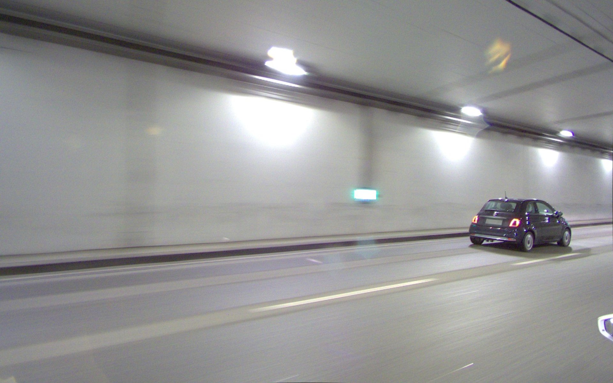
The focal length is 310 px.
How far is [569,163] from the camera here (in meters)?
19.5

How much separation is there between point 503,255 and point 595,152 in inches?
831

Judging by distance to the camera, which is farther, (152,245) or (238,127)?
(238,127)

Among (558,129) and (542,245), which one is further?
(558,129)

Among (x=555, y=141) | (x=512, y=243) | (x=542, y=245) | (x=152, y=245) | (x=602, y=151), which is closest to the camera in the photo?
(x=152, y=245)

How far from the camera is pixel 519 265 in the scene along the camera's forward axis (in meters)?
6.50

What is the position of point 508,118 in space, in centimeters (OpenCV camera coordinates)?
(981, -356, 1542)

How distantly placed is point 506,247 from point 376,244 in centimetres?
338

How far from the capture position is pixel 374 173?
37.6ft

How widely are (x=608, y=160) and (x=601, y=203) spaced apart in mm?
3296

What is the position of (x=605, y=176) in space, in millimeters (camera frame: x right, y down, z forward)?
(21254, -1207, 22491)

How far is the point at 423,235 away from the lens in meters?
10.6

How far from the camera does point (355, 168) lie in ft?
36.1

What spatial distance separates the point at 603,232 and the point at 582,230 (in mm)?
679

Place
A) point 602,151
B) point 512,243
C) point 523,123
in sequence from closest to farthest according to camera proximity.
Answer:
1. point 512,243
2. point 523,123
3. point 602,151

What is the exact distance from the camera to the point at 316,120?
1016 centimetres

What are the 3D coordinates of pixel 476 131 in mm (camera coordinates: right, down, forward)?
(7819, -2797, 14640)

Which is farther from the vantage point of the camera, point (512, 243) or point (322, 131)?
point (322, 131)

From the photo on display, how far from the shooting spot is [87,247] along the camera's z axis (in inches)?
270

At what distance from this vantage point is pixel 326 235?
31.0 ft

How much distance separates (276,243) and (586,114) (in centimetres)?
1594

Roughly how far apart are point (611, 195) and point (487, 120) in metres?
16.4

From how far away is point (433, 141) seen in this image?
1311cm
